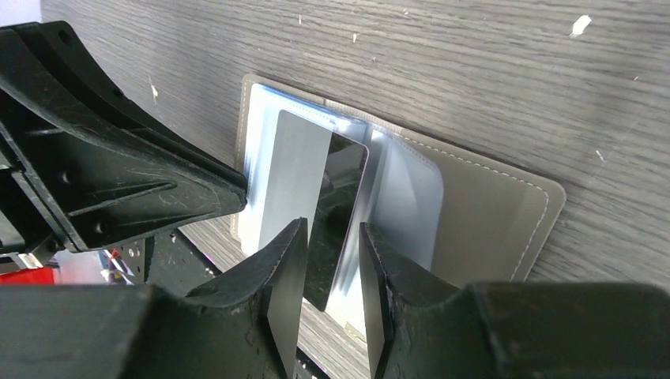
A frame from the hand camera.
Could you tell me how far apart the credit card located at x=305, y=174 and the card holder located at x=489, y=213 really are? 7.8 cm.
Looking at this photo, what's the depth of the spot at x=626, y=132? 9.4 cm.
Is the card holder located at x=489, y=213 at less than 20 cm from the camera? Write 1 for yes and 0 for no. 1
So how far away from us is the credit card located at x=305, y=174 in this picture? 15.5 cm.
What distance is the spot at x=242, y=23 from the camera at? 18.9 cm.
